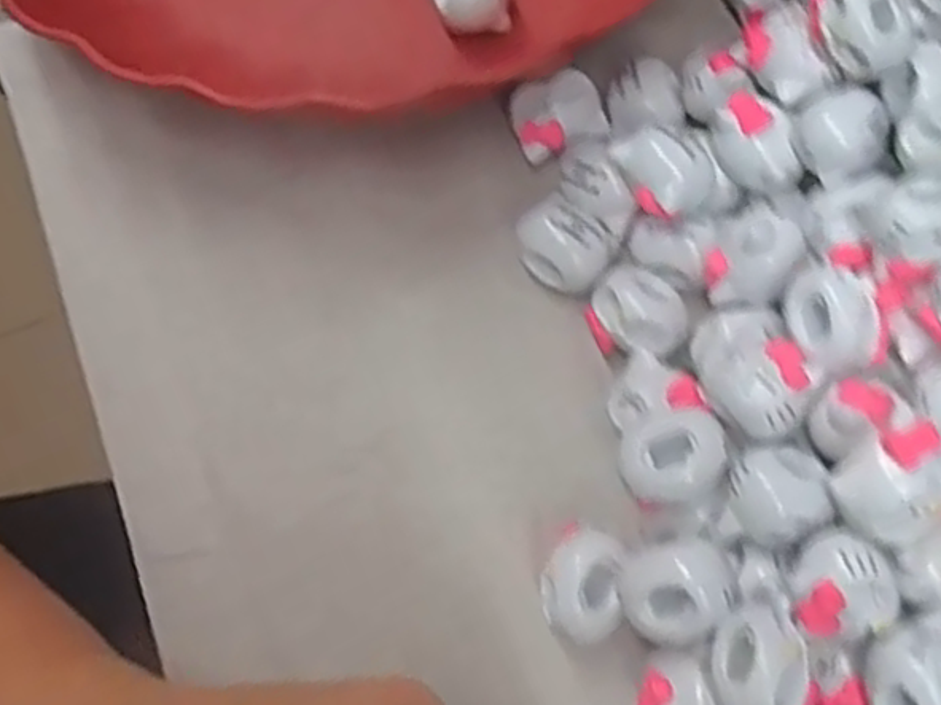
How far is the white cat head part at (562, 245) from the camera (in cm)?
27.1
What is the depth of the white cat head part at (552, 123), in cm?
28.2
